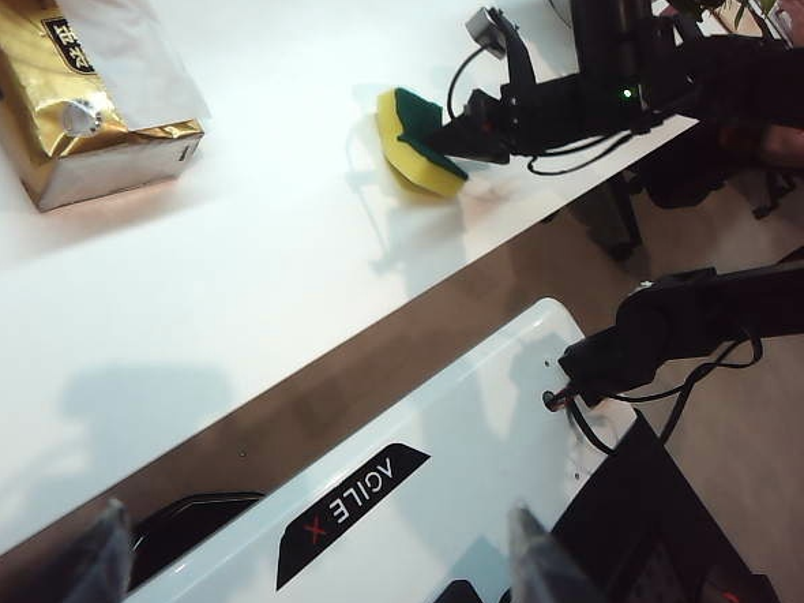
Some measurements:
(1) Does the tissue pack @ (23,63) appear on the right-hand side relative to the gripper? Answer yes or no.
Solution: no
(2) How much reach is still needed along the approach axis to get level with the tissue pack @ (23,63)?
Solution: 30.1 cm
